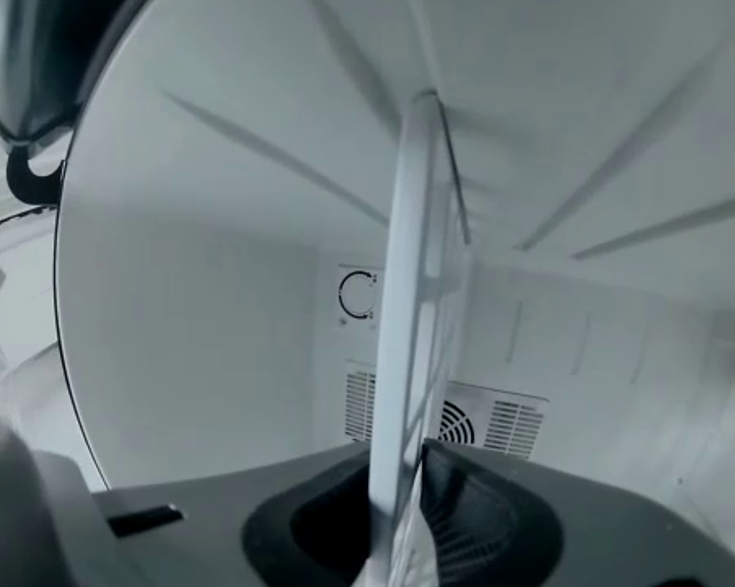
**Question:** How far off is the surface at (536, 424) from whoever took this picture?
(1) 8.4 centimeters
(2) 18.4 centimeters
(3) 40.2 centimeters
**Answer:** (2) 18.4 centimeters

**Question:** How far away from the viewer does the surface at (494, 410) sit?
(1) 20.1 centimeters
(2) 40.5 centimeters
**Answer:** (1) 20.1 centimeters

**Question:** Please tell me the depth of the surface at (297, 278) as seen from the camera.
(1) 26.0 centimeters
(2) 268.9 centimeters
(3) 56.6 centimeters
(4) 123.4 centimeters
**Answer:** (1) 26.0 centimeters

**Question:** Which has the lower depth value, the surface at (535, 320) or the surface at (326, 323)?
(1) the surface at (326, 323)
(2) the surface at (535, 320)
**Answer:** (2) the surface at (535, 320)

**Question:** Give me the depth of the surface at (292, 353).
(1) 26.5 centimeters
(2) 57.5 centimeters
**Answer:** (1) 26.5 centimeters

